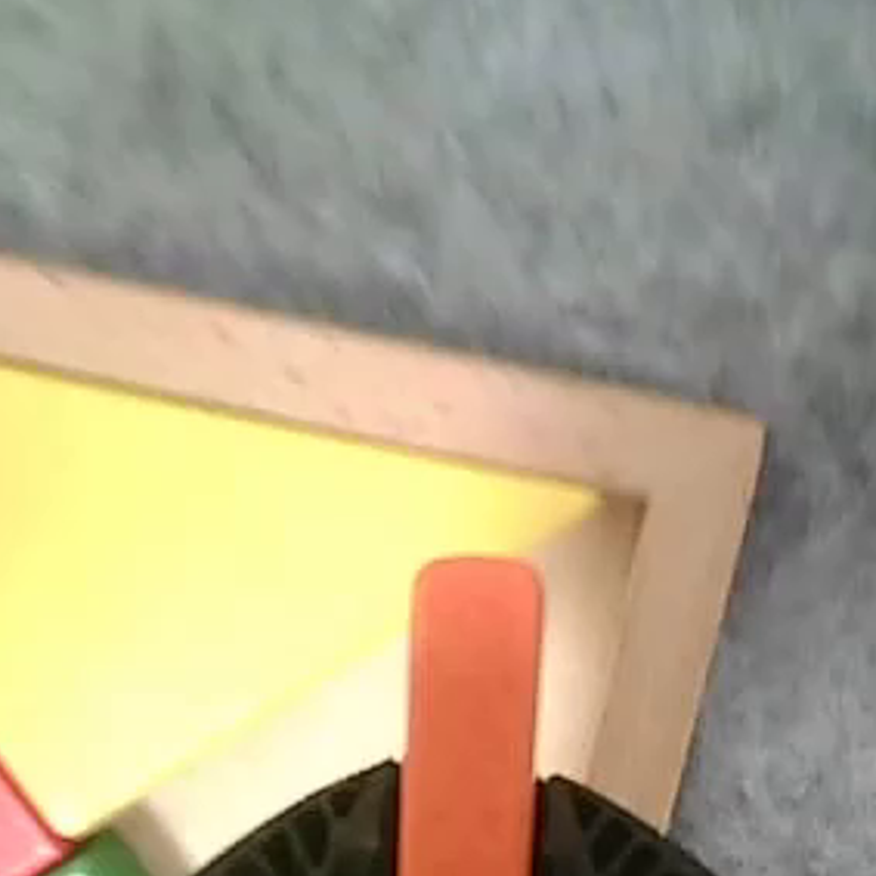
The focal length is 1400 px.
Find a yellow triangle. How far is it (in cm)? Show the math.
Location: (122, 571)
Endpoints: (42, 813), (133, 395)
Apparent size = sqrt((133 - 42)**2 + (813 - 395)**2) = 428 px
Physical size ~ 4.8 cm
Distance from the camera = focal length * physical size / apparent size = 1400 * 4.8 / 428 = 15.7 cm
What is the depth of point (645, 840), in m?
0.116
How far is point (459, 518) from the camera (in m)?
0.148
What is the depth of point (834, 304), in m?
0.148
